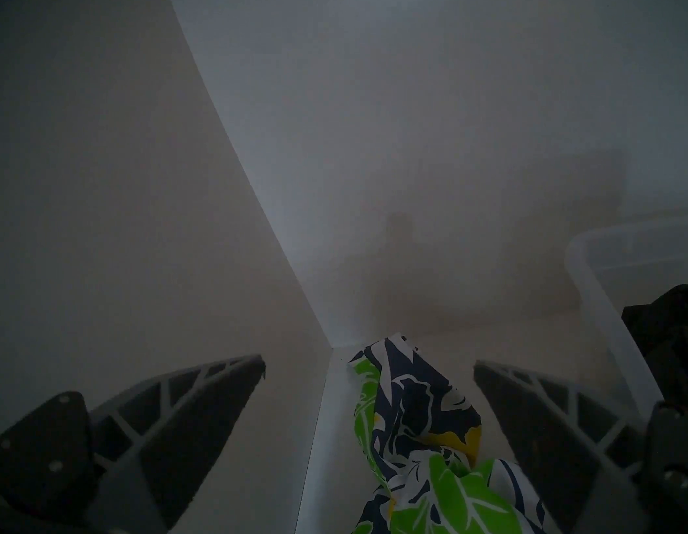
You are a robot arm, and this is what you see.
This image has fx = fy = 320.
Tell me the distance from the camera to the clothing located at (427, 470). Reply in plain English.
In this image, the depth of the clothing located at (427, 470) is roughly 199 mm.

Pick the nearer of the spot at (372, 304) and the spot at (454, 118). Reply in plain English.
Comparing the spot at (372, 304) with the spot at (454, 118), the nearer to the camera is the spot at (454, 118).

Tell me the depth offset from the spot at (641, 140) to the spot at (386, 315). Reply in plain English.
The depth offset of the spot at (386, 315) relative to the spot at (641, 140) is 215 mm.

Camera distance of the spot at (370, 530)? Reply in plain English.
The range from the camera to the spot at (370, 530) is 263 mm.

